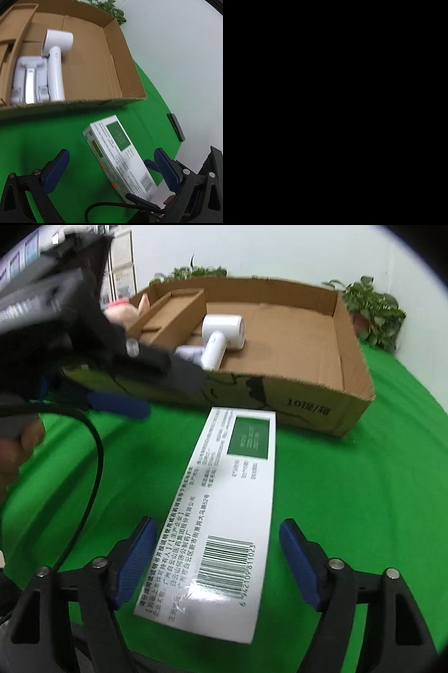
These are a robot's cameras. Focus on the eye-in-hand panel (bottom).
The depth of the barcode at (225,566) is 3.6in.
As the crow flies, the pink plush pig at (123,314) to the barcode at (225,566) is 13.6in.
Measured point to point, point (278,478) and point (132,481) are 4.9in apart.
